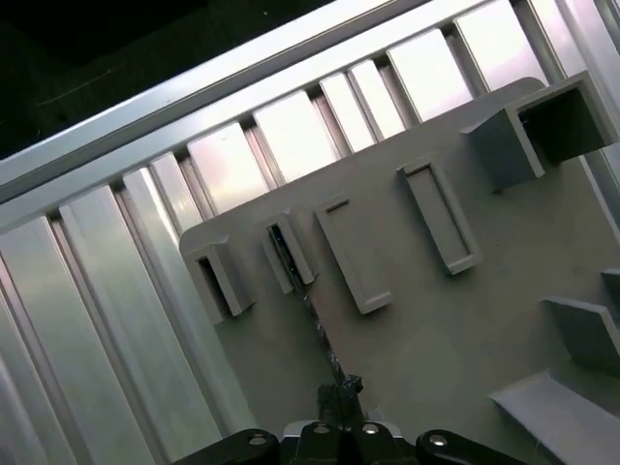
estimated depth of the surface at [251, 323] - 0.200 m
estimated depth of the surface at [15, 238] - 0.210 m
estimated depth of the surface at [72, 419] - 0.209 m
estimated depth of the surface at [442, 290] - 0.196 m
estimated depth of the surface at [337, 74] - 0.205 m
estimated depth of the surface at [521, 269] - 0.194 m
